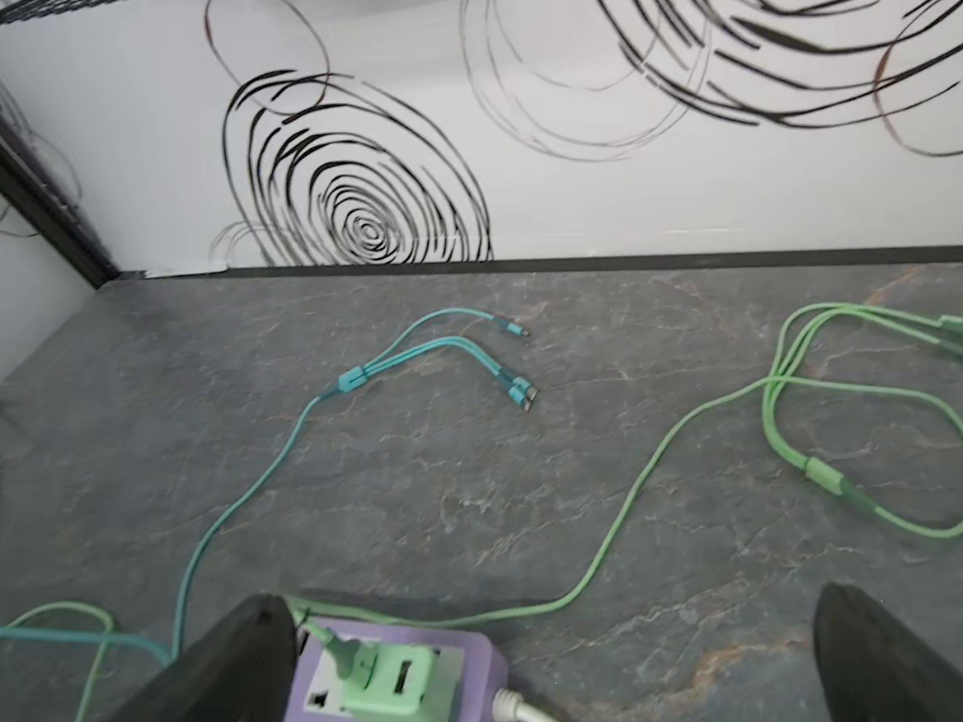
Measured from the fingertips in the gripper frame, the green adapter near column 397, row 696 lies 6 centimetres to the left, 16 centimetres down and 8 centimetres forward.
The lateral move that lines the hand up with the purple power strip near column 315, row 720 is 12 centimetres to the left.
In gripper coordinates, the vertical delta from the gripper's pointing axis to the purple power strip near column 315, row 720 is 22 centimetres down.
Counting only the direction the gripper points, the purple power strip near column 315, row 720 is ahead of the jaw tips by 10 centimetres.
